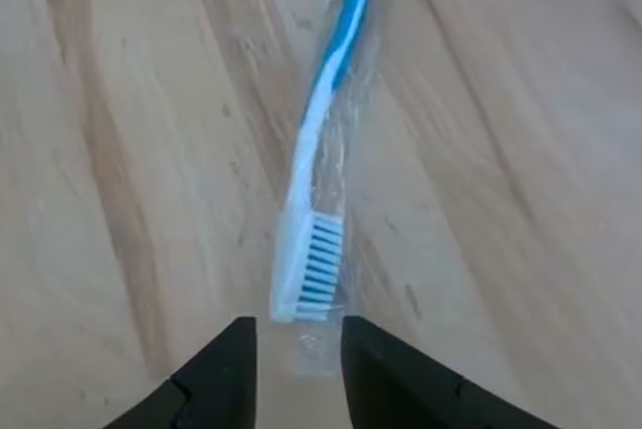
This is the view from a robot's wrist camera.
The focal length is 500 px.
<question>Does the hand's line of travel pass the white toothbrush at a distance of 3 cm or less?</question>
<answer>Yes.</answer>
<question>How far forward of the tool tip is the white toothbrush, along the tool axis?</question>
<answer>2.8 cm.</answer>
